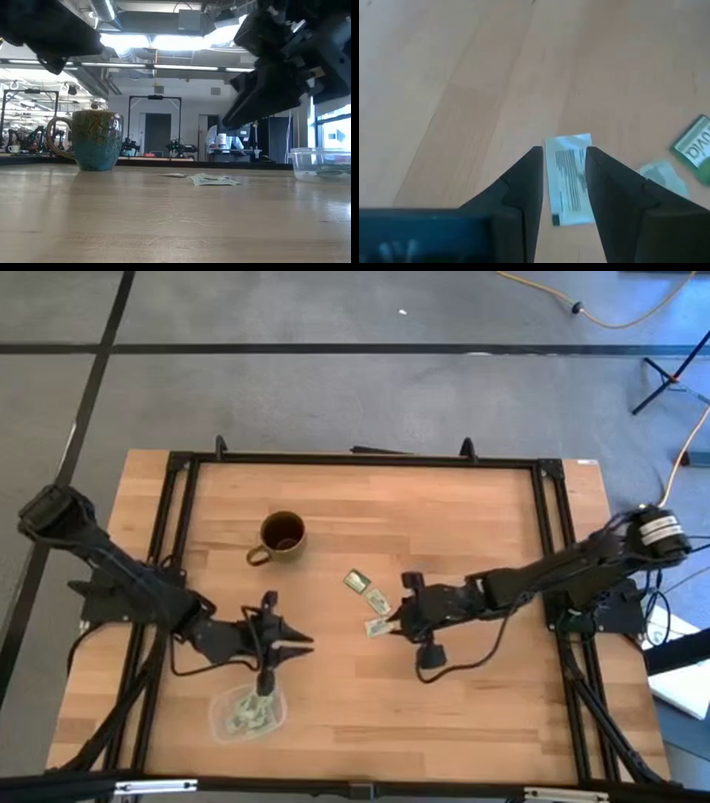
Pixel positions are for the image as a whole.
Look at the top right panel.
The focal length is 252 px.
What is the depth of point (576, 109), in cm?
20.3
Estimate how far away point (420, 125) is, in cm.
18.2
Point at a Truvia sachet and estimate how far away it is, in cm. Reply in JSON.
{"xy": [569, 177], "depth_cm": 17.7}
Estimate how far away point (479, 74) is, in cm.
20.6
